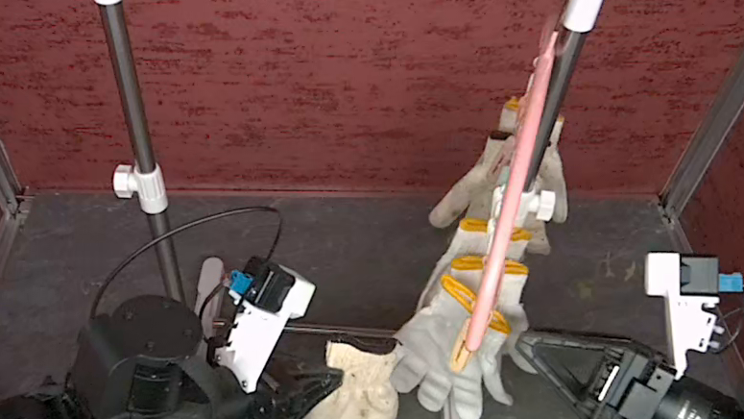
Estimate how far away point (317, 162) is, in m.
1.198
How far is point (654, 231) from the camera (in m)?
1.195
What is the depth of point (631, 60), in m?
1.053
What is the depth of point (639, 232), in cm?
119.3
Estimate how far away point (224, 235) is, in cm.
117.4
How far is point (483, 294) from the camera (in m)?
0.488
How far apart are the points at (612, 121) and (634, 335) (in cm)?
35.1
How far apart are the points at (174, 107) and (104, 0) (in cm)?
57.7
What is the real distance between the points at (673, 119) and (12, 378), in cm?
111.0
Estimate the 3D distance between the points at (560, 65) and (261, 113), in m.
0.635
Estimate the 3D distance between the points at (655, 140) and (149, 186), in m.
0.892
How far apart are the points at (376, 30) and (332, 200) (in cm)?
33.0
